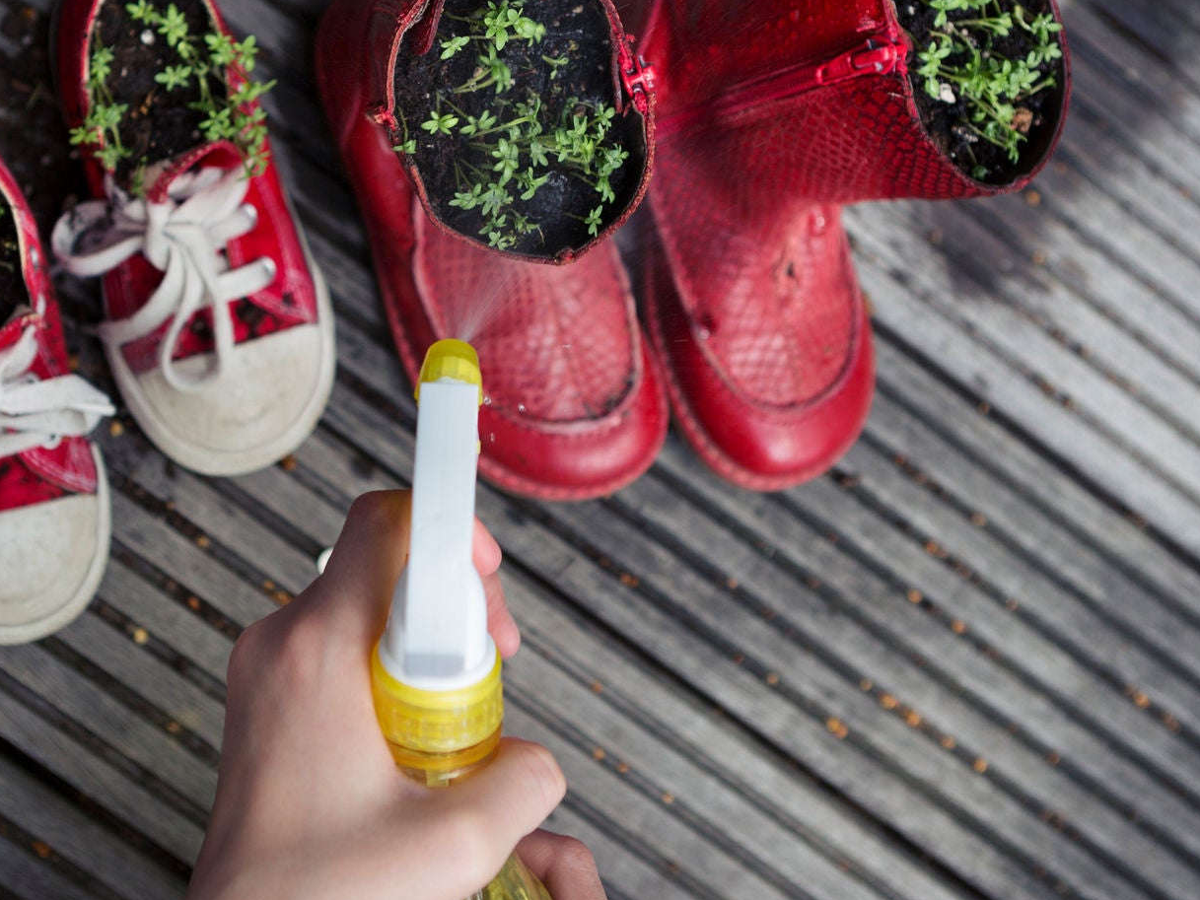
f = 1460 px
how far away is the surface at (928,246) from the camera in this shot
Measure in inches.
20.1 inches

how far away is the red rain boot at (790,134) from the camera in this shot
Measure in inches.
15.6 inches

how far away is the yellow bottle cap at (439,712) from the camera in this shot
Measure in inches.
11.2 inches

